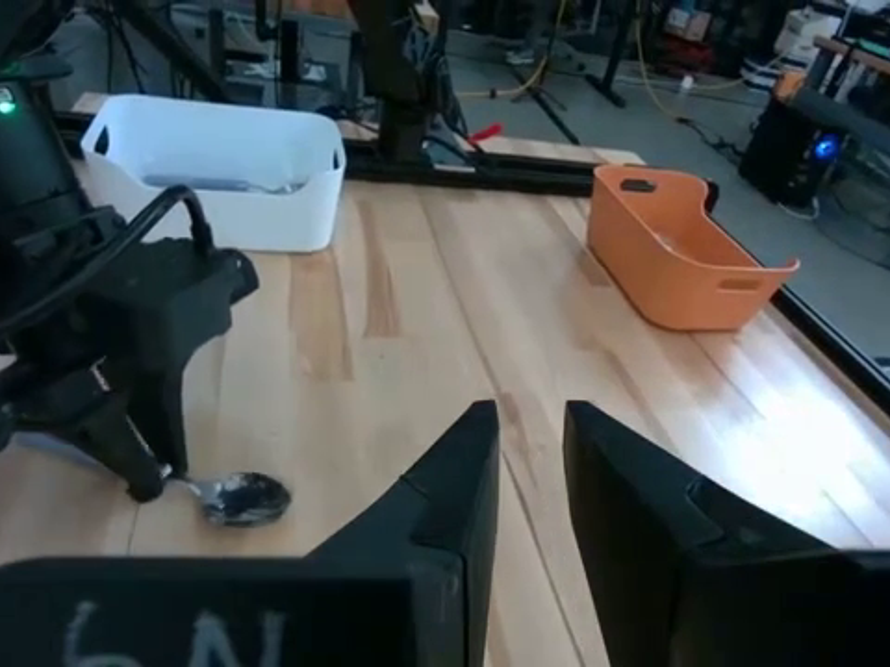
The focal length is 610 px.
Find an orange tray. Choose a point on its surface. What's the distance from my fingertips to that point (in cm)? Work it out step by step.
Where the fingertips would meet: at (543, 430), depth ~ 10.9 cm
Orange tray: at (688, 276), depth ~ 51.2 cm
Forward = object depth - fingertip depth = 51.2 - 10.9 = 40.3 cm
Right of the fingertips ~ 16.3 cm
Down from the fingertips ~ -6.2 cm
Straight-line distance = sqrt(forward**2 + right**2 + down**2) = sqrt(40.3**2 + 16.3**2 + (-6.2)**2) = 43.9 cm
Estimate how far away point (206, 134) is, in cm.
57.1
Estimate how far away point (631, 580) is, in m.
0.075
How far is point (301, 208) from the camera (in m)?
0.507
